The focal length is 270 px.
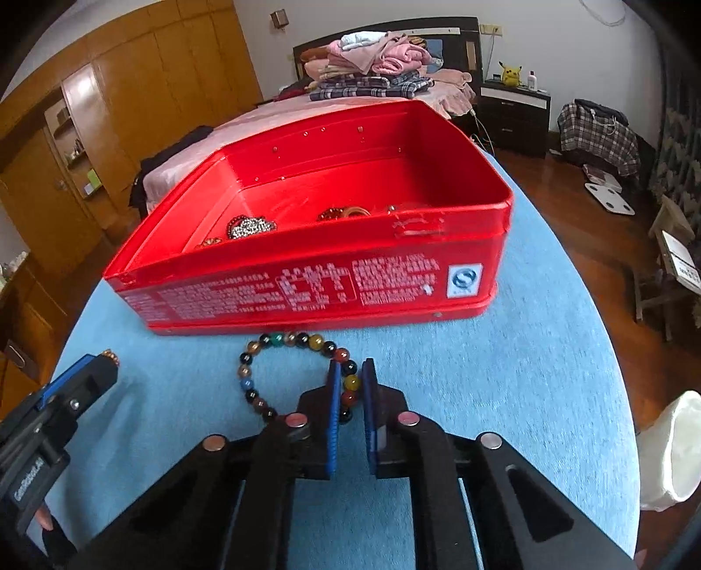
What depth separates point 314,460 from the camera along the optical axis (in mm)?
63

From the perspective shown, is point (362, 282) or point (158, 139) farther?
point (158, 139)

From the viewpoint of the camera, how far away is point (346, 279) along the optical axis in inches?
4.47

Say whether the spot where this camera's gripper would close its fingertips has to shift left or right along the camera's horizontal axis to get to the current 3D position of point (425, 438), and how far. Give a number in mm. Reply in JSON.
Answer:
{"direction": "right", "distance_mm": 20}

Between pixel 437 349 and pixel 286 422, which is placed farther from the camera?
pixel 437 349

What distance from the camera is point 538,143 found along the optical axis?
1.200 meters

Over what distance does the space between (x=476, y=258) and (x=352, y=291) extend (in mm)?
55

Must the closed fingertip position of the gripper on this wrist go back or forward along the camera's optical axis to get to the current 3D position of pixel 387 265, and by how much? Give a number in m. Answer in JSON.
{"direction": "back", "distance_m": 0.024}

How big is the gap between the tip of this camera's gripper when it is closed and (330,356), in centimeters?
1.5

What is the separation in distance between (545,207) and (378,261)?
4.271 ft

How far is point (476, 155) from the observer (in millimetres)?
114

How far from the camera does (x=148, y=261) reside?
172 millimetres

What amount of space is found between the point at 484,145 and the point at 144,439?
6.532 feet

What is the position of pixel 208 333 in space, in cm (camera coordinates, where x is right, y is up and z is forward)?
(-9.2, -2.2, 15.7)

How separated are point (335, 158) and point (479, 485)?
31.2 centimetres

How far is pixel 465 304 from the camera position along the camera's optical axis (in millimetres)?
122

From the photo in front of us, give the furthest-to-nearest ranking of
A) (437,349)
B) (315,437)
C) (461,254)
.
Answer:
(437,349)
(461,254)
(315,437)

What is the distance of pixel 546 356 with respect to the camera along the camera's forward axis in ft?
0.350

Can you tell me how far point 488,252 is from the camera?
97mm

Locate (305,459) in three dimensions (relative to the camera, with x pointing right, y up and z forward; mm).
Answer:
(-12, -44, 64)

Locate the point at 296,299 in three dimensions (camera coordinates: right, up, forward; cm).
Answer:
(-2.5, 0.0, 12.5)

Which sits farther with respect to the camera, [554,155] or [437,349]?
[554,155]

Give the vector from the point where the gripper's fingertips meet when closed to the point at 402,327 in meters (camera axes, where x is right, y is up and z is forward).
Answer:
(0.026, 0.022, 0.008)

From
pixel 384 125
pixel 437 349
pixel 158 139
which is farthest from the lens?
pixel 158 139

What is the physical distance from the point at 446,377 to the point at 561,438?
0.216ft

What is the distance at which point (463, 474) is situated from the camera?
0.062m

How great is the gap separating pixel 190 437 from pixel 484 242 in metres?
0.173
